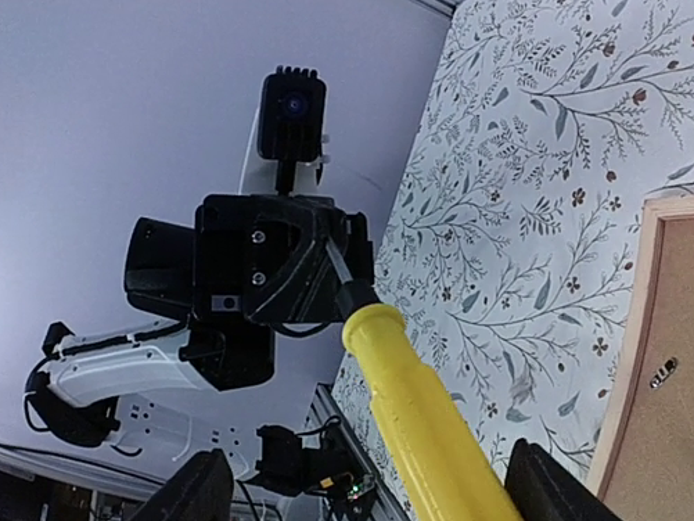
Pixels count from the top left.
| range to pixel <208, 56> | 68.6 cm |
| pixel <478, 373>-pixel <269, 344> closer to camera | pixel <269, 344> |
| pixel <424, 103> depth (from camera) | 80.1 cm |
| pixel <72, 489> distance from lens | 80.4 cm |
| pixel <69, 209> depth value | 66.8 cm |
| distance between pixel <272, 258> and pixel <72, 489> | 92.5 cm |
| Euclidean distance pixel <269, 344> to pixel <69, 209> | 51.4 cm |
